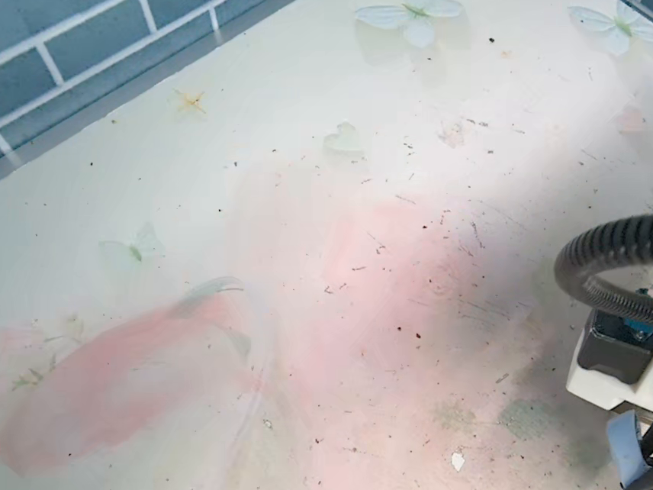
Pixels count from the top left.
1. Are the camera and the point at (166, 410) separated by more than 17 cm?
yes
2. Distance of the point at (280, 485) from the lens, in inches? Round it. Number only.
13
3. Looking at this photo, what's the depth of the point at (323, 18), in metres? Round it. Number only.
0.59
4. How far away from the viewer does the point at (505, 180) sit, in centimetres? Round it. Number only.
47
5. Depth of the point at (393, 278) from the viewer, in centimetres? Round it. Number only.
42
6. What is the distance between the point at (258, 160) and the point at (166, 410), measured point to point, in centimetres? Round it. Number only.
21
